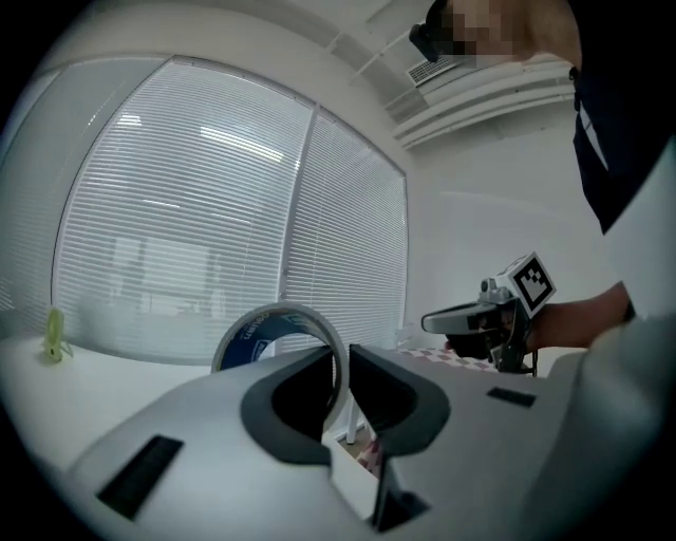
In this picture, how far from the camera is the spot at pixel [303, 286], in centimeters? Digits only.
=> 73.0
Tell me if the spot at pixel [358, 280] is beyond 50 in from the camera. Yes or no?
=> no
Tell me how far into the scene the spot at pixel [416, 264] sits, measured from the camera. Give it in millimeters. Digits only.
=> 1290
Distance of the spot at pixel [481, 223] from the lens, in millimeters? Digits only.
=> 971
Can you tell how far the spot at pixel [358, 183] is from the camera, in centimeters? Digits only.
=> 93.8
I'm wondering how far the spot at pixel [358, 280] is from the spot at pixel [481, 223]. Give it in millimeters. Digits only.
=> 1086
